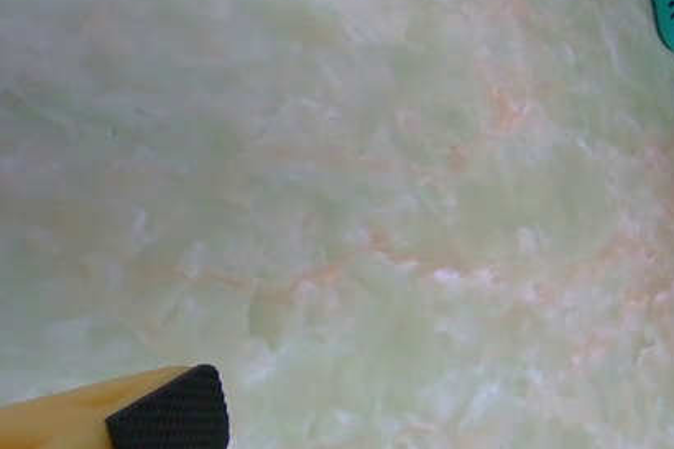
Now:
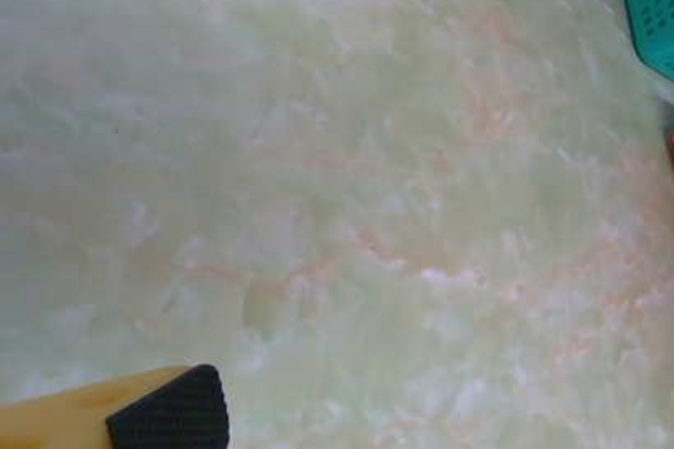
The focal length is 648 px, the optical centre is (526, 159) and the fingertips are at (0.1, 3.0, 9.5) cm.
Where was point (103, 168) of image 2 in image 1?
[102, 173]
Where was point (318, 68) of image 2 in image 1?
[327, 61]
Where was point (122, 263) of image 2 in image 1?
[122, 273]
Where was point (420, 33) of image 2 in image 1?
[434, 22]
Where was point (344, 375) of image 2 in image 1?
[353, 383]
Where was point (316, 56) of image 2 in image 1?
[325, 49]
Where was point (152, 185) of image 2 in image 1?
[152, 189]
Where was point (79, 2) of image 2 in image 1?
out of view
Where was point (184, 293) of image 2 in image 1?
[188, 302]
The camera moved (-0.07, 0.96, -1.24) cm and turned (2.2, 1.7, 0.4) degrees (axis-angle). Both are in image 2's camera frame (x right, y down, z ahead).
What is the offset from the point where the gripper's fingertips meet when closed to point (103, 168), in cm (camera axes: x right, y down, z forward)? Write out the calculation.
In image 1: (102, 173)
Lens distortion: small
Without the rotation = (102, 173) rotated by (-2.2, -1.7, -0.4) degrees = (73, 202)
Parallax in y = 202 - 168 = 34 px
Pixels from centre = 202 - 159 = 43 px
Depth = (focal length * move down - pixels from centre * move ahead) / parallax = (648 * 0.96 - 43 * (-1.24)) / 34 = (622.08 - (-53.32)) / 34 = 675.4 / 34 = 19.9 cm
Right of the camera = (x - centre x) * depth / focal length = (103 - 526) * 19.9 / 648 = -13.0 cm
Down from the camera = (y - centre y) * depth / focal length = (168 - 159) * 19.9 / 648 = 0.3 cm
From the fingertips = (right, down, depth) - fingertips = (-13.0, 0.3, 19.9) - (0.1, 3.0, 9.5) = (-13.1, -2.7, 10.4) cm
Between the fingers? no
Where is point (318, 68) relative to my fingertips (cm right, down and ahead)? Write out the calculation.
In image 1: (327, 61)
Lens distortion: small
Without the rotation = (327, 61) rotated by (-2.2, -1.7, -0.4) degrees = (306, 87)
Parallax in y = 87 - 68 = 19 px
Pixels from centre = 87 - 159 = -72 px
Depth = (focal length * move down - pixels from centre * move ahead) / parallax = (648 * 0.96 - (-72) * (-1.24)) / 19 = (622.08 - 89.28) / 19 = 532.8 / 19 = 28.0 cm
Right of the camera = (x - centre x) * depth / focal length = (318 - 526) * 28.0 / 648 = -9.0 cm
Down from the camera = (y - centre y) * depth / focal length = (68 - 159) * 28.0 / 648 = -3.9 cm
From the fingertips = (right, down, depth) - fingertips = (-9.0, -3.9, 28.0) - (0.1, 3.0, 9.5) = (-9.1, -6.9, 18.5) cm
Between the fingers? no
